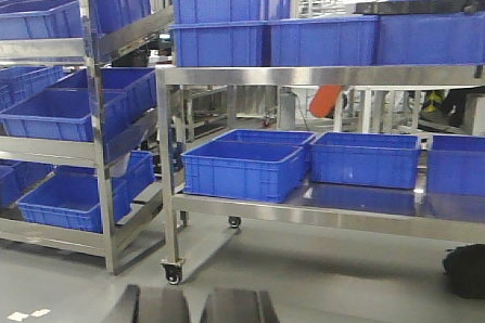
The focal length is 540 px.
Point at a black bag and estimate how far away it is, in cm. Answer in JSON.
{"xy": [482, 271], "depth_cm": 193.6}
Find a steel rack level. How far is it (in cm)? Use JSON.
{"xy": [442, 217], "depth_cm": 165.2}
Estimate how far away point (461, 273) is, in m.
1.982
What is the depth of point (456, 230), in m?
1.621
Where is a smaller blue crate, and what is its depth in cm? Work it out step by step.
Pixel: (357, 159)
Endpoints: (313, 156), (417, 163)
Span in the image = √((417 − 313)² + (163 − 156)²) = 104 px
True span ≈ 36.2 cm
Distance from the camera = focal length × true span / span in the image = 540 × 36.2 / 104 = 188.0 cm
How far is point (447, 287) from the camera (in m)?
2.051
